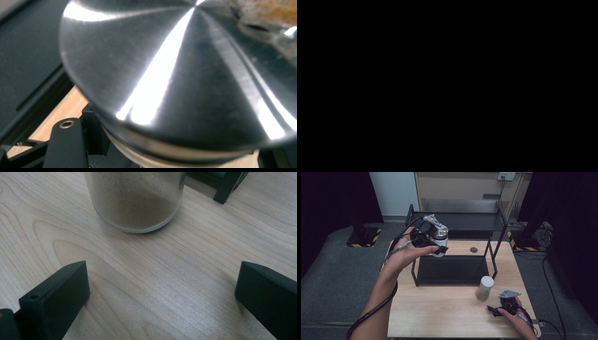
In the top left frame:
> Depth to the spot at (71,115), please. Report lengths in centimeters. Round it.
I'd say 47 centimeters.
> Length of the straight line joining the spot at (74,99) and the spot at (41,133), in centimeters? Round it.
roughly 13 centimeters
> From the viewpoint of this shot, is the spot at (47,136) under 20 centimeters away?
No.
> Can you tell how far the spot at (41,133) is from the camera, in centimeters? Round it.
The depth is 45 centimeters.
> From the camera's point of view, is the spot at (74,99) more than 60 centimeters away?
No.
